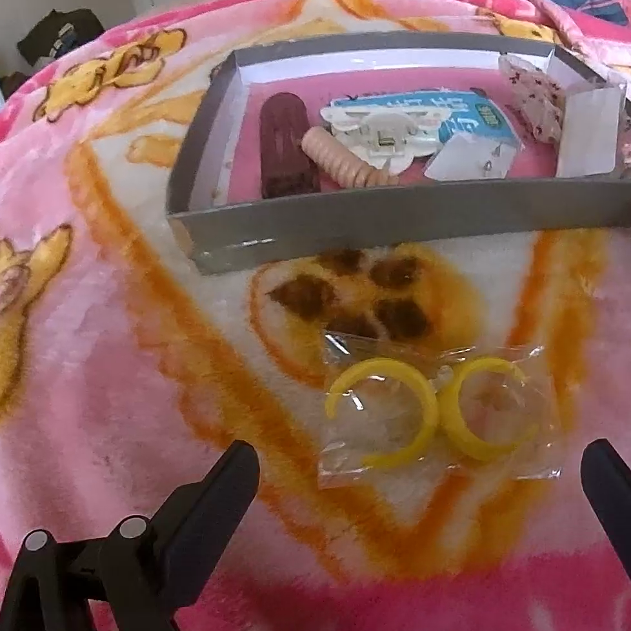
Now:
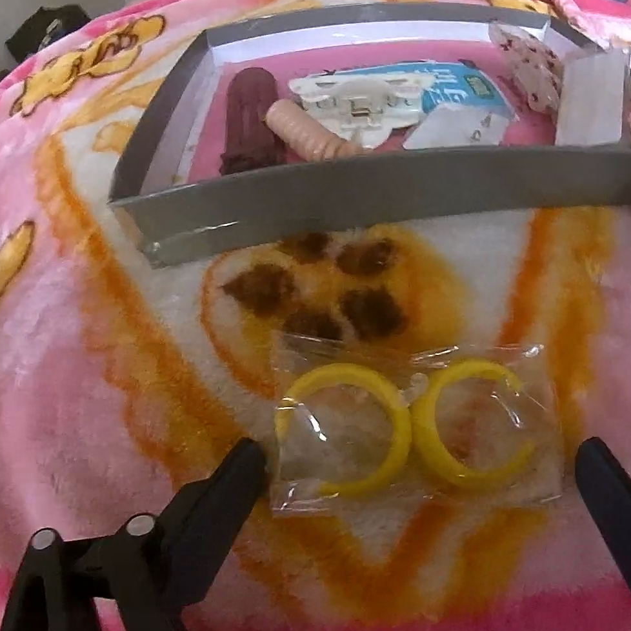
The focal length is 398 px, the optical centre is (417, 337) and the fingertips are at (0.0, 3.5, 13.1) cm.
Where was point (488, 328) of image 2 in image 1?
[498, 331]
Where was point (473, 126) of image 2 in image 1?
[486, 157]
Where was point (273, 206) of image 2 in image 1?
[314, 226]
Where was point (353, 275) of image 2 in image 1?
[384, 286]
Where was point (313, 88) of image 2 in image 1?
[343, 117]
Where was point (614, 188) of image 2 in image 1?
[608, 212]
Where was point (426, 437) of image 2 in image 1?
[450, 418]
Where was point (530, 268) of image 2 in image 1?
[533, 282]
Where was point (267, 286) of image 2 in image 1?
[309, 294]
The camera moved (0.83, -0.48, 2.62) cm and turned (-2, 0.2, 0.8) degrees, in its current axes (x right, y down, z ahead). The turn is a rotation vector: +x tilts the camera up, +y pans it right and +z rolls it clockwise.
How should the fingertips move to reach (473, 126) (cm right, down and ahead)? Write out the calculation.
Match in image 1: (486, 157)
Lens distortion: too large to triangulate
Estimated depth ~ 18.2 cm
Right of the camera ~ 2.9 cm
Down from the camera ~ -10.8 cm
From the fingertips = (right, down, depth) - fingertips = (2.9, -10.8, 18.2) - (0.0, 3.5, 13.1) = (2.9, -14.3, 5.1) cm
Between the fingers? no
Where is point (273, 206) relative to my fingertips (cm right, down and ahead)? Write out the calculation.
Match in image 1: (314, 226)
Lens distortion: too large to triangulate
Estimated depth ~ 13.5 cm
Right of the camera ~ -5.4 cm
Down from the camera ~ -4.8 cm
From the fingertips = (right, down, depth) - fingertips = (-5.4, -4.8, 13.5) - (0.0, 3.5, 13.1) = (-5.4, -8.3, 0.4) cm
Between the fingers? no
